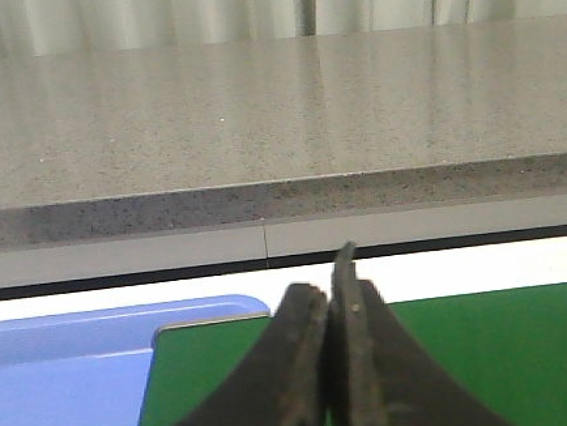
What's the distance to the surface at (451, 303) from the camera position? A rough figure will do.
around 44cm
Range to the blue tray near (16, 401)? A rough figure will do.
around 50cm
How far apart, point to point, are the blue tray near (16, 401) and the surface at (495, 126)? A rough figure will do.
around 51cm
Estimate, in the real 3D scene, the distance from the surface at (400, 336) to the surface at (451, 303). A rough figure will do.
around 36cm
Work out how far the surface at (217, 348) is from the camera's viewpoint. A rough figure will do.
around 43cm
